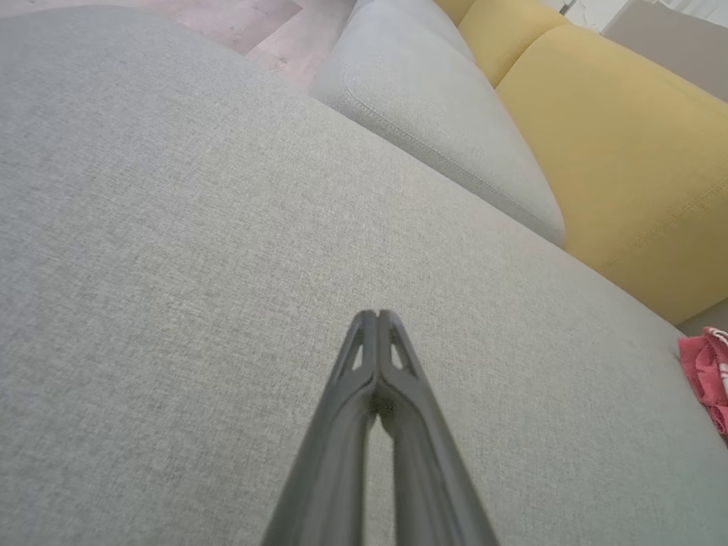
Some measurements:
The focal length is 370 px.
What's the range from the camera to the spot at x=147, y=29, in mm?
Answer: roughly 334 mm
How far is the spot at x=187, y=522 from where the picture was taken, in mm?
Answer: roughly 129 mm
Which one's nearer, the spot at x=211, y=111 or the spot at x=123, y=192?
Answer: the spot at x=123, y=192
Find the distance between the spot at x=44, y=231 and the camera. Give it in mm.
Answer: roughly 162 mm
